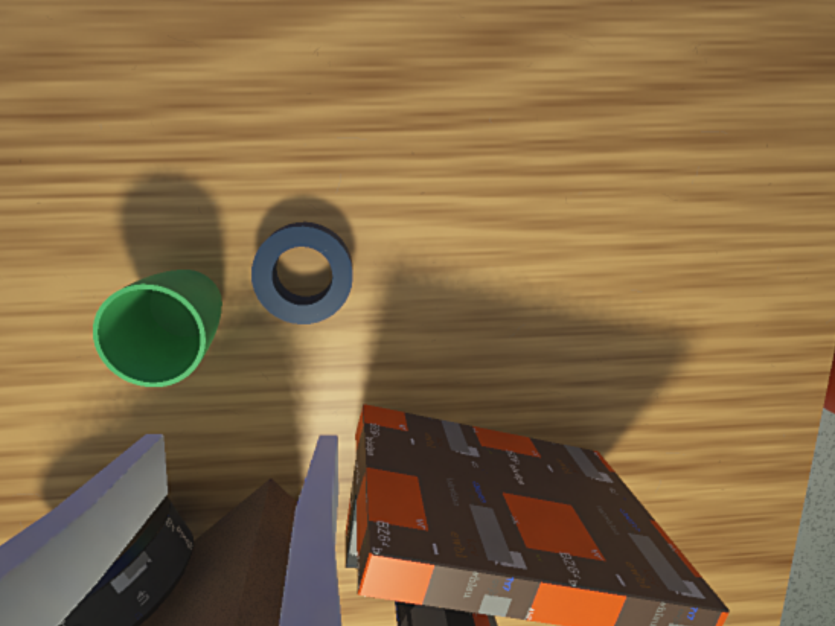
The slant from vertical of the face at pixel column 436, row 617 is 0 deg.
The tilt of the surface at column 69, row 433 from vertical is 90 deg.
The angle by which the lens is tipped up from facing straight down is 18 deg.
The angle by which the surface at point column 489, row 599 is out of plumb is 90 deg.
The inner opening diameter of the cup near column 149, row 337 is 2 inches.
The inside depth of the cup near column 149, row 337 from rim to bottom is 2 inches.
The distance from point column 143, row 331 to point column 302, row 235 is 4 inches.
